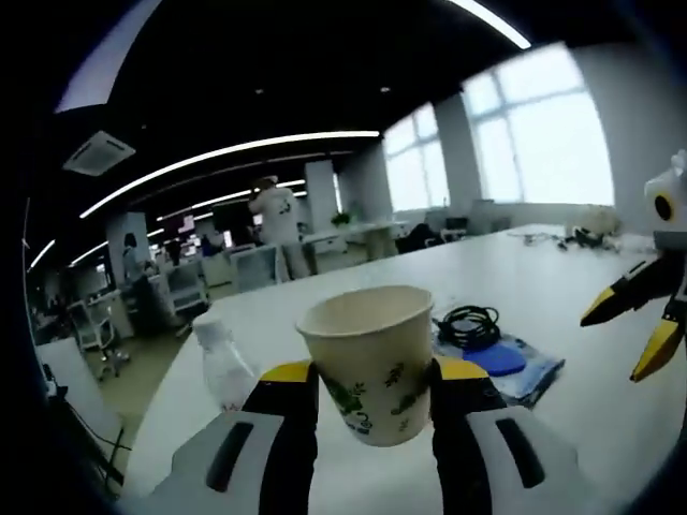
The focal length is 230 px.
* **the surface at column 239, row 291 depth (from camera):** 132.4cm
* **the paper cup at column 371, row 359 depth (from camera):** 8.2cm
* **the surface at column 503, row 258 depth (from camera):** 78.9cm
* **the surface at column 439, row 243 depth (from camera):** 250.2cm
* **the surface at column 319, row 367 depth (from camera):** 9.5cm
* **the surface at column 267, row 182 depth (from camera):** 230.2cm
